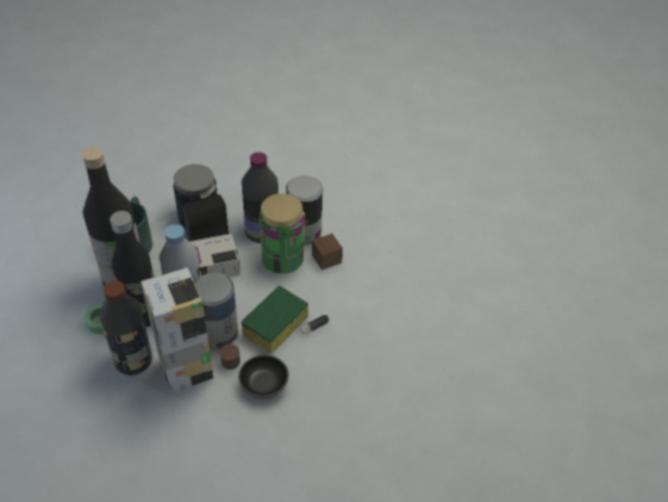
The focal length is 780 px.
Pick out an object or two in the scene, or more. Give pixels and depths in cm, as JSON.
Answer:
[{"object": "jar", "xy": [281, 233], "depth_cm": 131.7}, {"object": "can", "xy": [218, 309], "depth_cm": 120.9}, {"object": "cylinder", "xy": [230, 357], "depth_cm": 124.5}, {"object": "bottle", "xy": [125, 330], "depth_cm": 116.4}]

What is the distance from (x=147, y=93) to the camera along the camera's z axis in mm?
1745

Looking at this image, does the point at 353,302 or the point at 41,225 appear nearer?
the point at 353,302

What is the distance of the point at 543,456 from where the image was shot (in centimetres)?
117.6

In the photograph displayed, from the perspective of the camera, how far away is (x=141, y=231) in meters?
1.375

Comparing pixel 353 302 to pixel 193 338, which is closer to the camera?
pixel 193 338

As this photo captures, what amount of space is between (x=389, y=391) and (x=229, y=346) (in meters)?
0.268

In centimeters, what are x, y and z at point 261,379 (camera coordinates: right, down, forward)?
(-11.6, 20.5, 124.6)

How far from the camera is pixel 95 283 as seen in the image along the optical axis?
4.507 ft

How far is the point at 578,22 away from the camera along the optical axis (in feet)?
6.562

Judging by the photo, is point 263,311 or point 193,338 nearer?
point 193,338

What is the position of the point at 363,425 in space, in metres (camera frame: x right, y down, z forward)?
(0.046, 0.268, 1.201)

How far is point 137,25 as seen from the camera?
1.928 metres

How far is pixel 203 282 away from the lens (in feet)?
4.019

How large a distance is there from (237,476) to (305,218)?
471 mm

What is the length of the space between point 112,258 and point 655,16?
1551mm

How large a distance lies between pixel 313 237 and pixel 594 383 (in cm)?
54.4

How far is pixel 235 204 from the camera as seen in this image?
1.518 meters
